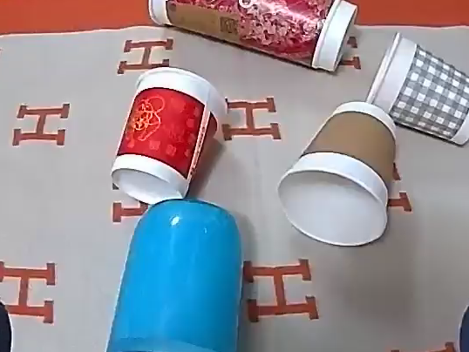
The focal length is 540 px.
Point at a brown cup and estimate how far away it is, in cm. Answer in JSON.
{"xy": [342, 183], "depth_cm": 34.3}
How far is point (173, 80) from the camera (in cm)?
37.7
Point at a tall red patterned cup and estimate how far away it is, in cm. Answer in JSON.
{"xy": [254, 0], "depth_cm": 44.3}
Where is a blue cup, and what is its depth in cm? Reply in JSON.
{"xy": [176, 292], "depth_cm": 29.1}
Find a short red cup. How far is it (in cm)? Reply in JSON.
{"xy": [167, 135], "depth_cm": 36.2}
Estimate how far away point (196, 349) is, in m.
0.277
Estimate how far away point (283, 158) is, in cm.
42.3
